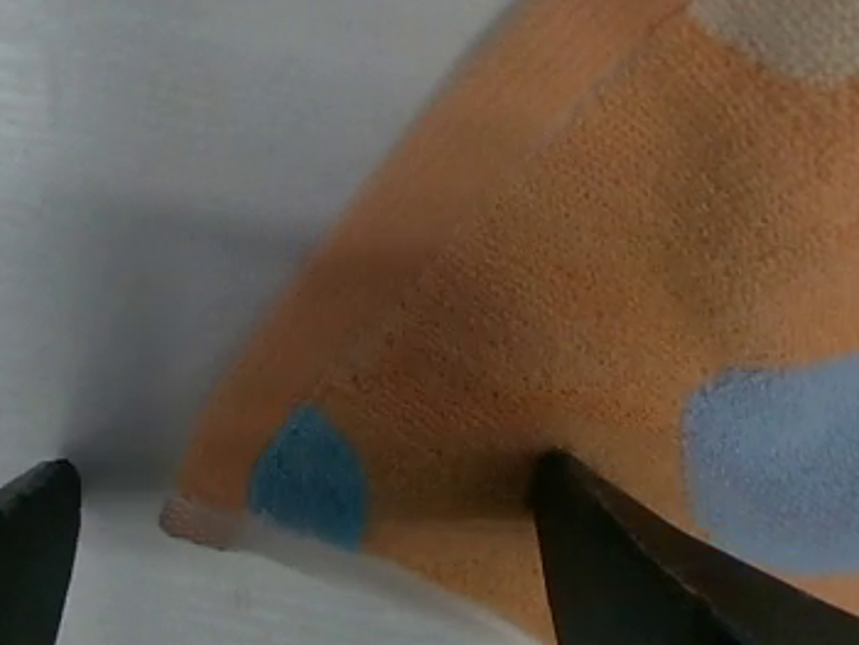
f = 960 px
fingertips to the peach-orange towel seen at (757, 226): 3 in
